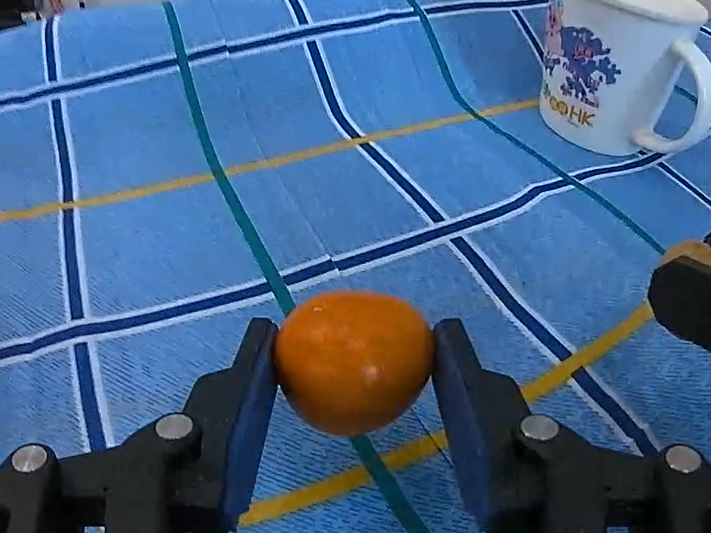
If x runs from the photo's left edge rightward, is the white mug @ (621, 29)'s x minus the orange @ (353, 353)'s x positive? Yes
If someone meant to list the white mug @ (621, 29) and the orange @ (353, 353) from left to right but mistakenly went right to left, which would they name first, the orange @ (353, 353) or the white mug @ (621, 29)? The white mug
